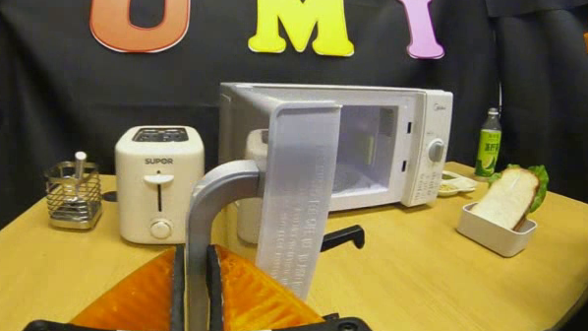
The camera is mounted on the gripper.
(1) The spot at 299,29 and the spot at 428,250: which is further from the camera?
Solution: The spot at 299,29
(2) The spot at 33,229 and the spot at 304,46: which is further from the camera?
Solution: The spot at 304,46
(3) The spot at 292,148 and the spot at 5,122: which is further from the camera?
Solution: The spot at 5,122
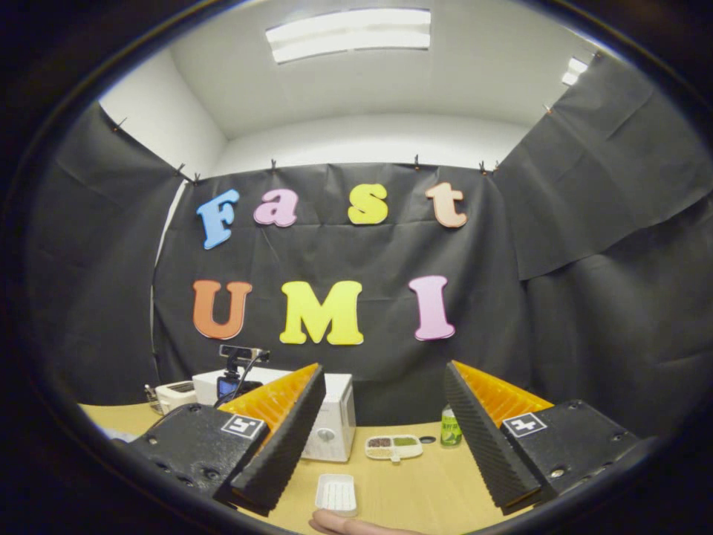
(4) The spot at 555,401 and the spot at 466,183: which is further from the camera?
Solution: The spot at 466,183
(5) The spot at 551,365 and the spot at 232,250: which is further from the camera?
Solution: The spot at 232,250
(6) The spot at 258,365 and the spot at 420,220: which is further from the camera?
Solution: The spot at 420,220
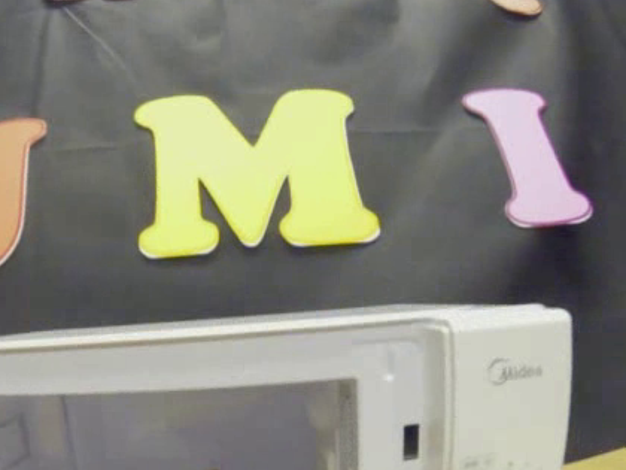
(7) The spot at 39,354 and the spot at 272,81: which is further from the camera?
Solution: The spot at 272,81
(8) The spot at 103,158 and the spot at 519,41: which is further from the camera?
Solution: The spot at 519,41
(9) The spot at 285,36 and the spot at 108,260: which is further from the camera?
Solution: The spot at 285,36
